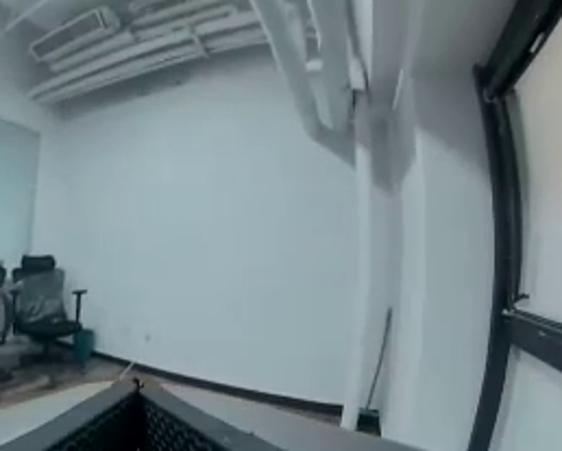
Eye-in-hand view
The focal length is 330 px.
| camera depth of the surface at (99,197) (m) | 2.78 |
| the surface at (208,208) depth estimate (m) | 2.62 |
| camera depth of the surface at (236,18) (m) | 2.15 |
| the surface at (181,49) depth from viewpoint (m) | 2.36 |
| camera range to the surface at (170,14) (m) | 2.23 |
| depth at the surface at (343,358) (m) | 2.38 |
